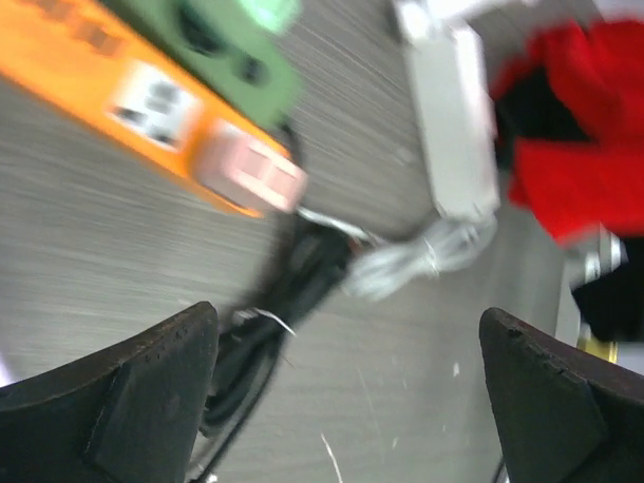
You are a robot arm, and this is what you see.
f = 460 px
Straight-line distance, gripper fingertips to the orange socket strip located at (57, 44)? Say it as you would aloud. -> one hundred eighty-one millimetres
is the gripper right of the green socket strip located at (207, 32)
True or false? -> true
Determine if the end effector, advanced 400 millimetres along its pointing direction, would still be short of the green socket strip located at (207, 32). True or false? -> false
